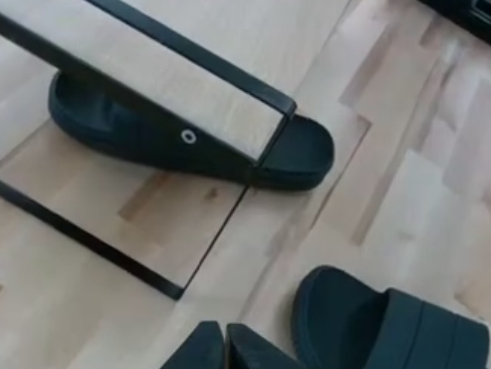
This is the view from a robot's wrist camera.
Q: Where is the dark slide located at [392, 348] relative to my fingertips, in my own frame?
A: right by 12.6 centimetres, then down by 10.7 centimetres, then forward by 17.9 centimetres
